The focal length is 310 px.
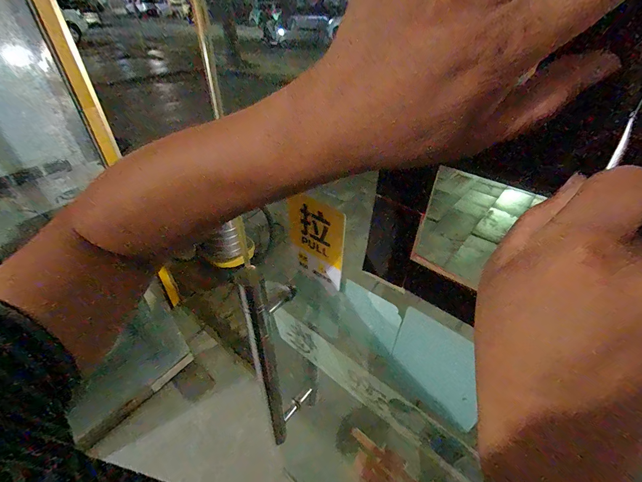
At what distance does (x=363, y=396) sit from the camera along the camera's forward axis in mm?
478

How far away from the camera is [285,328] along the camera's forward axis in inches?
22.24

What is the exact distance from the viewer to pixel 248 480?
1325 millimetres

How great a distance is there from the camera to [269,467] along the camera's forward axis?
1349mm

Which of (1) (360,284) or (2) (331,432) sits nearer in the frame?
(1) (360,284)

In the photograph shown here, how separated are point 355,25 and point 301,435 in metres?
1.596

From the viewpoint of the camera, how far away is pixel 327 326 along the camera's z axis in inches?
18.42

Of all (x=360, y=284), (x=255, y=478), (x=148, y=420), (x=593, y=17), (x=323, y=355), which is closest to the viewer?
(x=593, y=17)

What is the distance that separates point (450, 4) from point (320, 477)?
5.316 ft

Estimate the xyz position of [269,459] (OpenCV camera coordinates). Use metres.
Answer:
(-0.231, 0.971, 1.367)

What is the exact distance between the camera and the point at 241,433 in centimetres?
146.9

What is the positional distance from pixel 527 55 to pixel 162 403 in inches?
75.42

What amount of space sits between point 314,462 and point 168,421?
0.746 metres

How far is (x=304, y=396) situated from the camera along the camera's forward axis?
74.9 centimetres

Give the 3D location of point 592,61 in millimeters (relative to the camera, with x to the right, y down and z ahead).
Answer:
(117, -77, 131)

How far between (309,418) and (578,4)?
1.594 m

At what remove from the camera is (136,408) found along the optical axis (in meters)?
1.527

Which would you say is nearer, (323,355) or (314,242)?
(314,242)

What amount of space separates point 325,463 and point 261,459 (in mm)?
292

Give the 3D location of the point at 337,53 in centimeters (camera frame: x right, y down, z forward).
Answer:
(0.8, -9.3, 15.2)

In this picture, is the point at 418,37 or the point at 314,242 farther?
the point at 314,242

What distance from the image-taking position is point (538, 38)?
4.55 inches

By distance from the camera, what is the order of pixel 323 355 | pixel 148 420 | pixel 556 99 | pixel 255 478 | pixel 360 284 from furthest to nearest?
pixel 148 420, pixel 255 478, pixel 323 355, pixel 360 284, pixel 556 99
